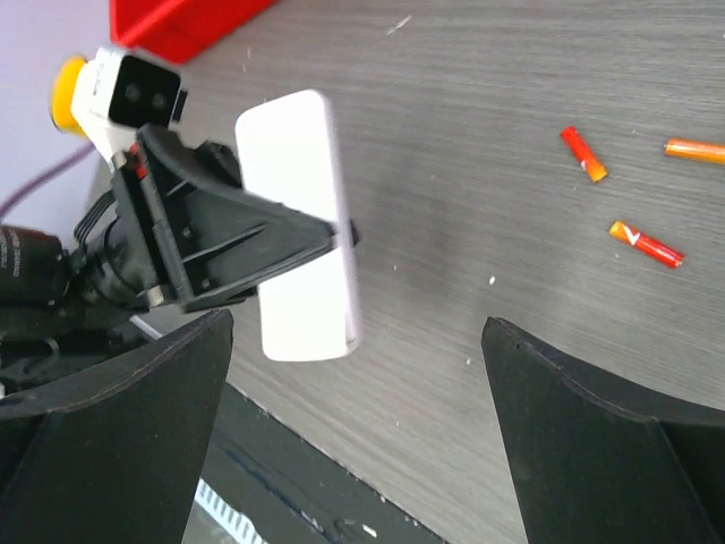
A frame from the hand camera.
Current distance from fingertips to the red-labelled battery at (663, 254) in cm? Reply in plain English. The separation between the fingertips and the red-labelled battery at (663, 254) measures 21.6 cm.
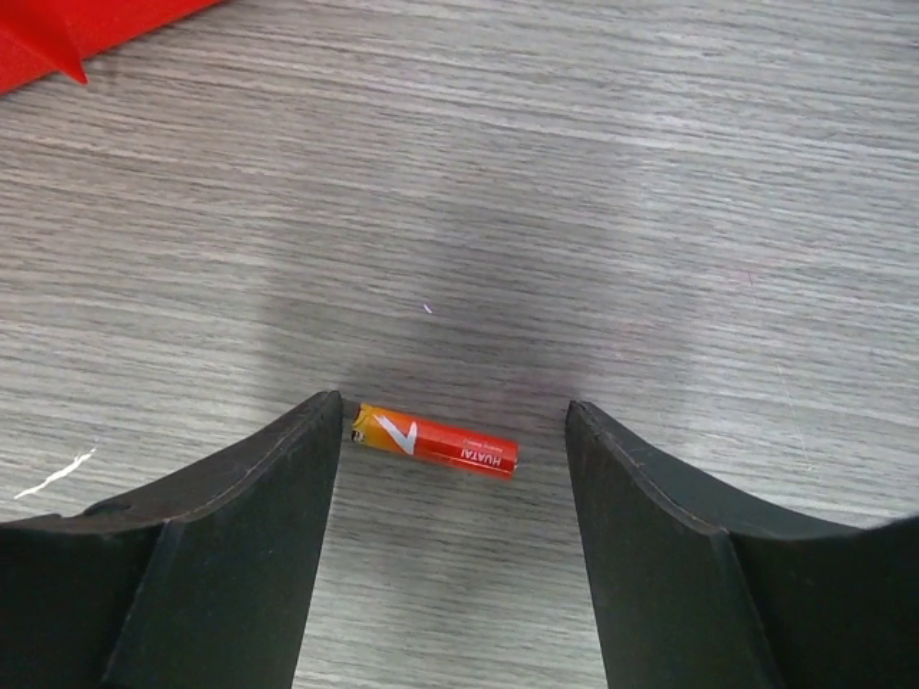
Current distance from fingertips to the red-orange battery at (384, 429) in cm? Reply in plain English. The separation between the fingertips and the red-orange battery measures 1.8 cm.
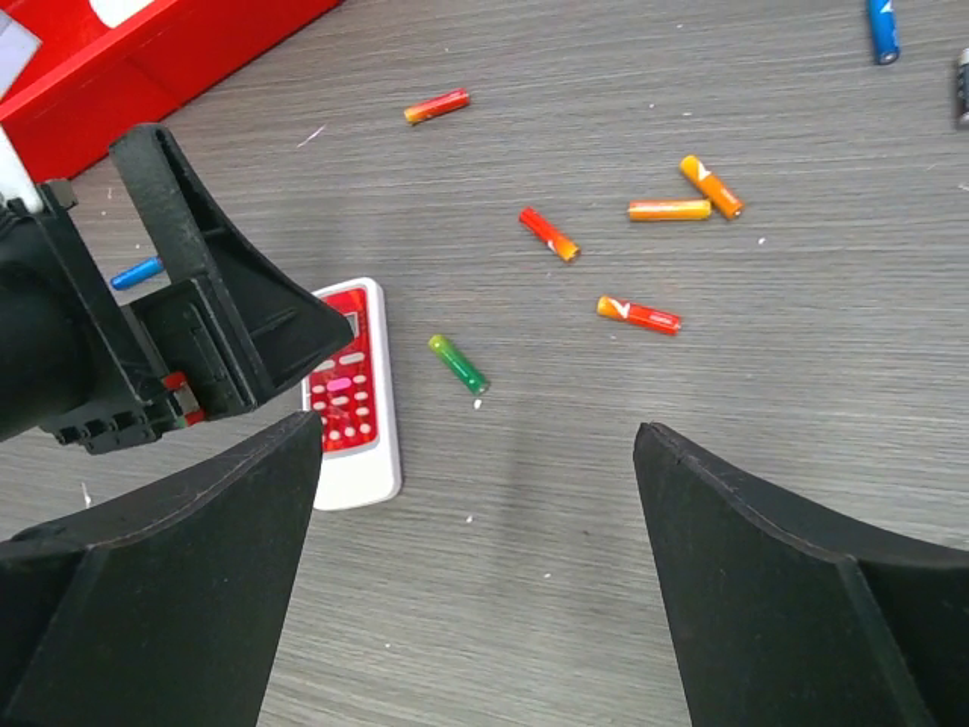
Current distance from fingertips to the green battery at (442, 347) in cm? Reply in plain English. The separation between the fingertips and the green battery at (442, 347) measures 18.8 cm.
